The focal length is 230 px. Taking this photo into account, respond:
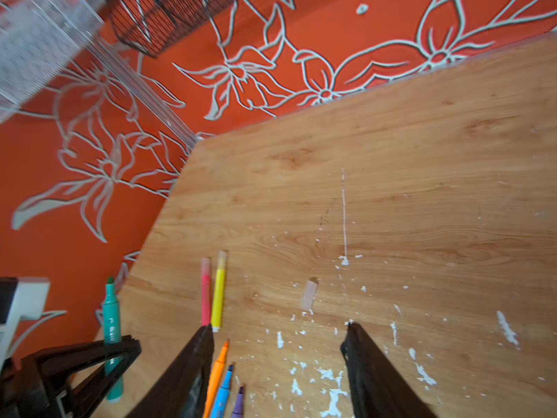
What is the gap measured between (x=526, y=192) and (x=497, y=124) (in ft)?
0.363

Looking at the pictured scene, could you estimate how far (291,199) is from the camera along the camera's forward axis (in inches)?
18.08

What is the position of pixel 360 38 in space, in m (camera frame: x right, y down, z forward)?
(0.164, -0.319, 0.458)

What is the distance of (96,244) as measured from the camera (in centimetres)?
60.5

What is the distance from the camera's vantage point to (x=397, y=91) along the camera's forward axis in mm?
458

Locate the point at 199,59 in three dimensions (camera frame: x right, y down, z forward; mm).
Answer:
(-200, -356, 586)

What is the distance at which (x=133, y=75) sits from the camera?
0.667 m

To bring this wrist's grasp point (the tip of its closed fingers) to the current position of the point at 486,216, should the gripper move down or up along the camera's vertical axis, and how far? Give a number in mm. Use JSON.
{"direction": "up", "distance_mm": 39}

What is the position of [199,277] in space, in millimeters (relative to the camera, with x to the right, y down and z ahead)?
(-159, 129, 481)

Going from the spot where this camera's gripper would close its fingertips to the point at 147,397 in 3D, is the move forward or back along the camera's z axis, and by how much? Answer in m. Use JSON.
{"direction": "back", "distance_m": 0.034}

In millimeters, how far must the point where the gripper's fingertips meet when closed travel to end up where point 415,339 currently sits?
244

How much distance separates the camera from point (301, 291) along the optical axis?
0.356 metres

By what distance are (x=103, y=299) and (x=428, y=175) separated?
2.531 feet

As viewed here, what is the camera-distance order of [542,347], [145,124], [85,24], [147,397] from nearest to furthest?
[147,397] < [542,347] < [85,24] < [145,124]

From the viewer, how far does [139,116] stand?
2.313 feet

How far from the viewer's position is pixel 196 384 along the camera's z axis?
0.078 meters

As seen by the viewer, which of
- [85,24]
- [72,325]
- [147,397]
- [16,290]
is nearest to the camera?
[147,397]

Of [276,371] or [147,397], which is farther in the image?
[276,371]

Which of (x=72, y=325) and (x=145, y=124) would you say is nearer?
(x=72, y=325)

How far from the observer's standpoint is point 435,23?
40.7 centimetres

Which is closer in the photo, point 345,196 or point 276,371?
point 276,371

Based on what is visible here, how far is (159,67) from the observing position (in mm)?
637

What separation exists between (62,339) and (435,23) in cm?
98.1

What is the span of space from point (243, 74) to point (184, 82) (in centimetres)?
18.9

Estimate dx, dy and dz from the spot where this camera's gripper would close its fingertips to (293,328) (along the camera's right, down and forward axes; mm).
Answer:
(22, 111, 242)

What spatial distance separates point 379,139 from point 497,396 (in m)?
0.348

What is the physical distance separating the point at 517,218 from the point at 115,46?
0.891 m
